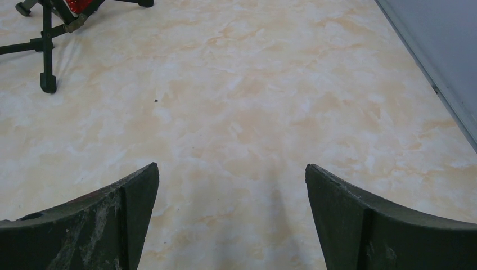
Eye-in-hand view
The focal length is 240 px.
Looking down the gripper's axis, the fingertips are behind the tripod leg near (46, 78) by 5.7 inches.
Aligning the TCP with the tripod leg near (46, 78) requires a shift to the left.
